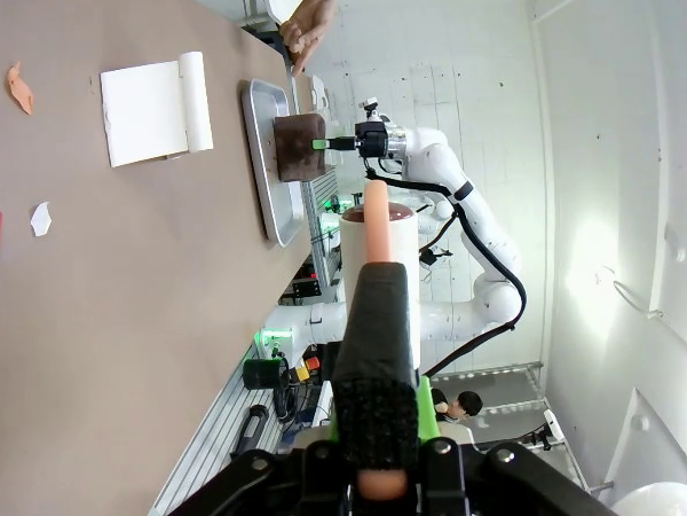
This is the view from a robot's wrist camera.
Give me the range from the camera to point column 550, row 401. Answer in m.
3.86
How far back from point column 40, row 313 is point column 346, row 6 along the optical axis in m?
3.10
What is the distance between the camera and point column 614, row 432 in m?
2.41
